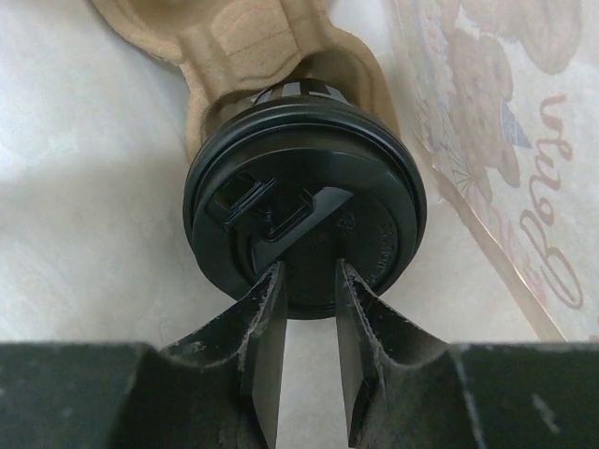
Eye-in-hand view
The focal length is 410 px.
distance from camera to the surface at x=275, y=73 ... 19.6 cm.
distance between the surface at x=598, y=421 and the surface at x=327, y=128 ... 12.2 cm.
distance from camera to the surface at x=254, y=151 ... 13.8 cm.
direct distance the surface at x=254, y=151–the surface at x=219, y=148 ... 1.6 cm.
